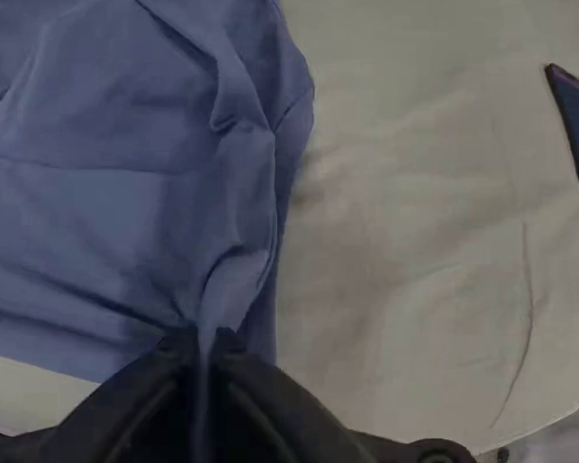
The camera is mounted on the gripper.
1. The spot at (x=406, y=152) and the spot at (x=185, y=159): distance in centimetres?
13.3 cm or so.
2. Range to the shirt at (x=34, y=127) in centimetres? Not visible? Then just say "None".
The camera is 14.8 cm from the shirt at (x=34, y=127).
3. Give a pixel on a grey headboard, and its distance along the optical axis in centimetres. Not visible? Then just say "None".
None
